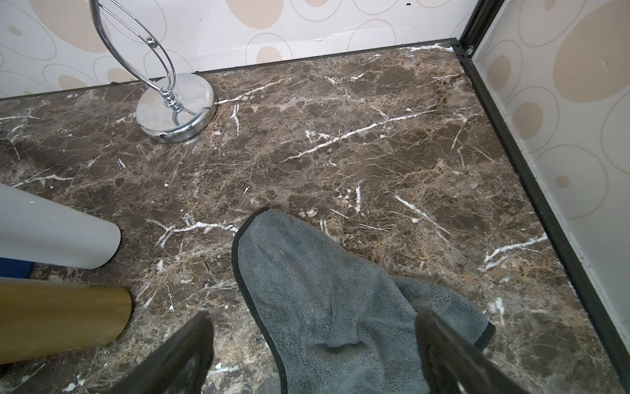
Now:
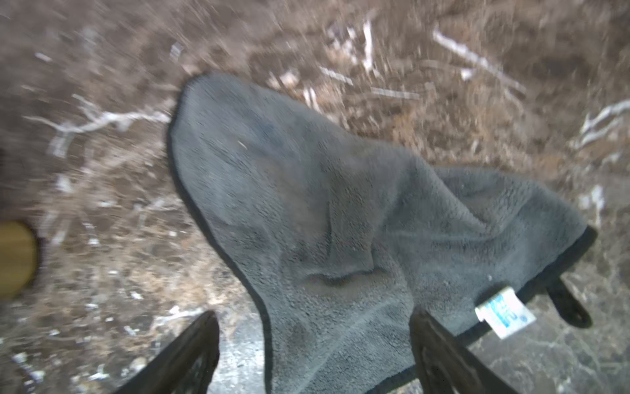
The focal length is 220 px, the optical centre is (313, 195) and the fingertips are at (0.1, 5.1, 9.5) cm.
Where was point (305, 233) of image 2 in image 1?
[316, 313]
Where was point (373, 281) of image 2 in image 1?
[357, 350]
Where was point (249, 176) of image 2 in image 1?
[285, 273]
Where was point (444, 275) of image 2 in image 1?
[405, 353]
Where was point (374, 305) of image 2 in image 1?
[357, 367]
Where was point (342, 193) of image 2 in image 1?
[339, 289]
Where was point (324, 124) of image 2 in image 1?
[331, 244]
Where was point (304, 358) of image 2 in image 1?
out of view
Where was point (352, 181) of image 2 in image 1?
[345, 282]
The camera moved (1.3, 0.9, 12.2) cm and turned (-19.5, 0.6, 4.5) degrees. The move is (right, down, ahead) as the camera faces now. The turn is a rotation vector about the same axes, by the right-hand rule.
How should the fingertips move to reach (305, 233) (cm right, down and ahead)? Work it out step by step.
Same point in image 1: (316, 313)
Lens distortion: small
With the camera's turn undone = (316, 313) rotated by (19.5, -0.6, -4.5) degrees = (319, 228)
Parallax in x = 319 - 305 = 14 px
Pixels from centre = 319 - 313 = 6 px
Depth = (focal length * move right - pixels from centre * move ahead) / parallax = (220 * 1.3 - 6 * 12.2) / 14 = (286 - 73.2) / 14 = 212.8 / 14 = 15.2 cm
Right of the camera ≈ -0.5 cm
Down from the camera ≈ 2.4 cm
Offset = (right, down, depth) - fingertips = (-0.5, 2.4, 15.2) - (0.1, 5.1, 9.5) = (-0.6, -2.7, 5.7) cm
Between the fingers? no
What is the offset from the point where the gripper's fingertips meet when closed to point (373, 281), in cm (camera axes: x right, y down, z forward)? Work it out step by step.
Same point in image 1: (357, 350)
Lens distortion: small, but non-square pixels can throw off triangulation
Depth ≈ 14.7 cm
Right of the camera ≈ 4.0 cm
Down from the camera ≈ 5.3 cm
Offset = (right, down, depth) - fingertips = (4.0, 5.3, 14.7) - (0.1, 5.1, 9.5) = (3.9, 0.2, 5.2) cm
Between the fingers? no
